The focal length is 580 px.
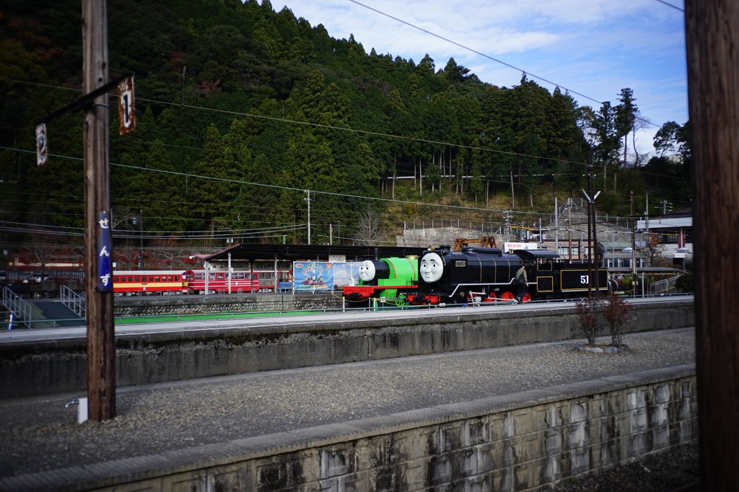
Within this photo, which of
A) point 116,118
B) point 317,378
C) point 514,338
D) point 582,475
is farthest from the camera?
point 116,118

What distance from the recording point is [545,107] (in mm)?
72500

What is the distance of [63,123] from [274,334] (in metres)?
25.0

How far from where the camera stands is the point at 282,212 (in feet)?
159

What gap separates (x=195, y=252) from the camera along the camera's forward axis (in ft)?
149

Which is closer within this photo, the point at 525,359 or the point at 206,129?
the point at 525,359

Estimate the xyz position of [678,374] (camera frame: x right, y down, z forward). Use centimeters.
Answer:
(569, 237, 1065)

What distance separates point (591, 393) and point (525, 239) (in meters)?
41.1

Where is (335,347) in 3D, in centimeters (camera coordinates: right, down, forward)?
(-83, 246, 1402)

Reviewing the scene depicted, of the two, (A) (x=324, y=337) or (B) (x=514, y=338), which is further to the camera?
(B) (x=514, y=338)

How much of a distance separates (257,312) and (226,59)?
204 feet

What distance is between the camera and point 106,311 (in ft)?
24.7

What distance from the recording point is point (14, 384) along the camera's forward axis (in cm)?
975

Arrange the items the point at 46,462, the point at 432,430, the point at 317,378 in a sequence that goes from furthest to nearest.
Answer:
the point at 317,378 → the point at 432,430 → the point at 46,462

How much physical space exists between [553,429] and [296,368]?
6409 mm

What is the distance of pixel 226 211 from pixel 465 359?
35.5 metres

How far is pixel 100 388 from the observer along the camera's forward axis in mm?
7574

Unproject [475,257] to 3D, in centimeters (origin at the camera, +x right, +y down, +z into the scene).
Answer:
(479, 54, 2602)

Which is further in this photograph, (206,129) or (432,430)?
(206,129)

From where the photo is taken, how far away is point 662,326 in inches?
883

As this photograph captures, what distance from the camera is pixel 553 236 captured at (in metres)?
64.2

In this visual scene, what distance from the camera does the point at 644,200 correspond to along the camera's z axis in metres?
67.1

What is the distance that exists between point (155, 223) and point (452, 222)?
33535 mm
